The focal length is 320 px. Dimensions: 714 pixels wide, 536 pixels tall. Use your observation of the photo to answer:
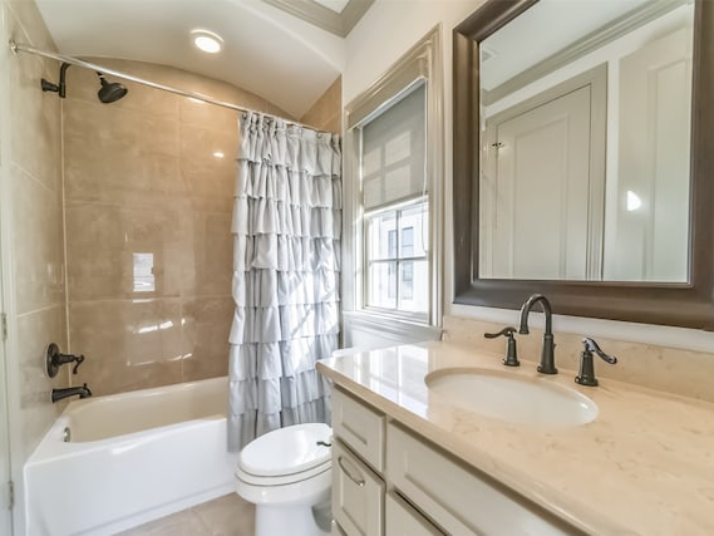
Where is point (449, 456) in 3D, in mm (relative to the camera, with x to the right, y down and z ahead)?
(173, 349, 584)

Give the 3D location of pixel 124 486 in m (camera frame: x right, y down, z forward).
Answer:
(-1.06, 1.00, 1.47)

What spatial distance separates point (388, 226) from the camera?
1791 mm

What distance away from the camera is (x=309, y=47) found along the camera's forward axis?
1864 millimetres

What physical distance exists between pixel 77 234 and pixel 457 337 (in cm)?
222

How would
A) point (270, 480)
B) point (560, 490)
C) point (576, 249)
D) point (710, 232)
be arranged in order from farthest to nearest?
1. point (270, 480)
2. point (576, 249)
3. point (710, 232)
4. point (560, 490)

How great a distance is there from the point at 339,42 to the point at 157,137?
1338 mm

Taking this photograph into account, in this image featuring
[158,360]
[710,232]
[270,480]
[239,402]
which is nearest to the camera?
[710,232]

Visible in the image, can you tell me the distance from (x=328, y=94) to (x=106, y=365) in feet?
7.40

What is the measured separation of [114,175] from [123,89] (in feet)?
1.67

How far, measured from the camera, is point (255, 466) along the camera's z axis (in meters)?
1.22

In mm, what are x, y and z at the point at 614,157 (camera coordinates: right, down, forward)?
(694, -298, 836)

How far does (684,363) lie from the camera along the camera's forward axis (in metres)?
0.67

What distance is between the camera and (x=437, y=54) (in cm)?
131

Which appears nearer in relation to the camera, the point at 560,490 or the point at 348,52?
the point at 560,490

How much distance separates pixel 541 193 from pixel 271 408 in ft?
5.29

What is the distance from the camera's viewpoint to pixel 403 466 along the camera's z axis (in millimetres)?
680

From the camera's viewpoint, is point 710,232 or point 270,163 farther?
point 270,163

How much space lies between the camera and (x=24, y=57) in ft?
4.53

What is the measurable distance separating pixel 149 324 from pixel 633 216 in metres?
2.51

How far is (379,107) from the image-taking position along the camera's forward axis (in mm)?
1688

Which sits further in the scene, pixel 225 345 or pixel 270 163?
pixel 225 345

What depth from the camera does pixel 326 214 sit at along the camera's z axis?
193 centimetres
